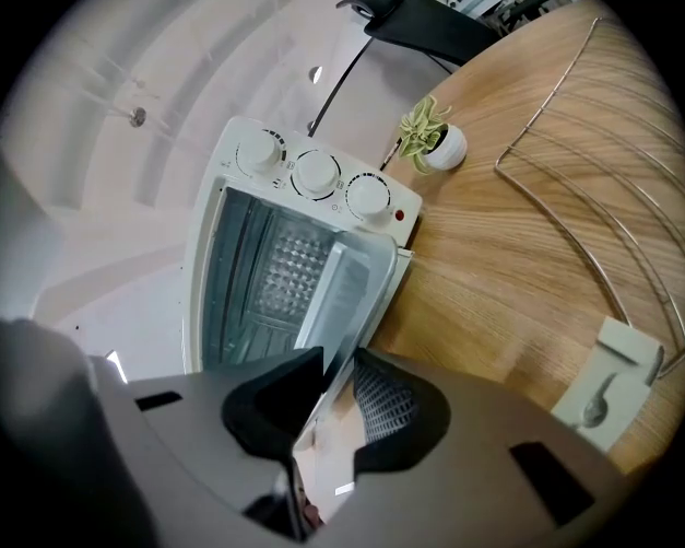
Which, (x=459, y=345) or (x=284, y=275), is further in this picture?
(x=284, y=275)

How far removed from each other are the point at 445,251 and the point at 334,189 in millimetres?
136

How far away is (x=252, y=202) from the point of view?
0.200 metres

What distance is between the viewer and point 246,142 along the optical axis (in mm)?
123

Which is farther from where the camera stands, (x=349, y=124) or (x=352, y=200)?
(x=349, y=124)

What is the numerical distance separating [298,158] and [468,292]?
206 millimetres

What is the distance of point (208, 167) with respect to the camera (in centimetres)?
12.4

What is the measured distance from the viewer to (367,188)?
0.163 m

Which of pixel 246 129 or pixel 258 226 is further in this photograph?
pixel 258 226

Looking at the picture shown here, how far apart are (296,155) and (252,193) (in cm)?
6.0

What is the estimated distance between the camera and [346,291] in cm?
18.1

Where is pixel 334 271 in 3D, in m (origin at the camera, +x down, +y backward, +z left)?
(-0.003, -0.209, 0.010)

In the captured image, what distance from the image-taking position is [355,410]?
0.203 m

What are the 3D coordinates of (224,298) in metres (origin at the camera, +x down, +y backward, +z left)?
(0.040, -0.229, 0.189)

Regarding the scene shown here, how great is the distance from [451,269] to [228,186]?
0.249 m

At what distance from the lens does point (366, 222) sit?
17.9 cm

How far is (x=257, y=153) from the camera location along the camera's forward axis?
12.8 cm

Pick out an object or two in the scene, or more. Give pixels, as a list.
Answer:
- long white strip (619, 362)
